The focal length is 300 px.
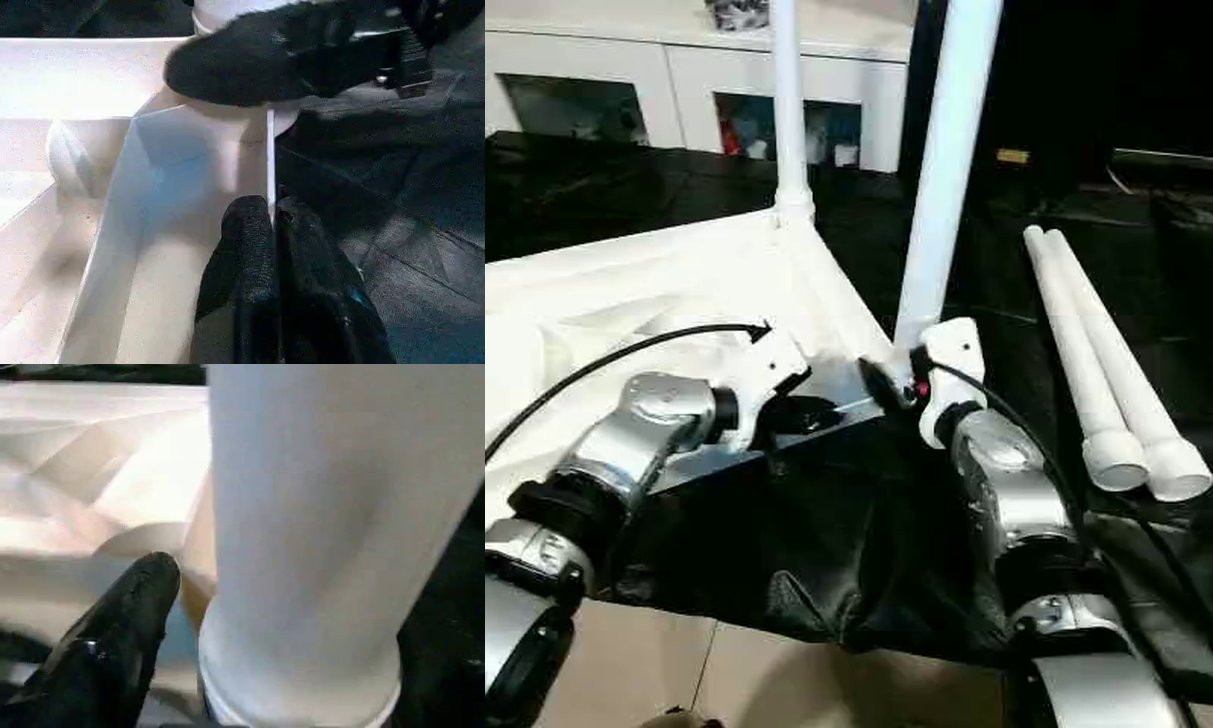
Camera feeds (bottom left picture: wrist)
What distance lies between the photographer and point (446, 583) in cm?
21.5
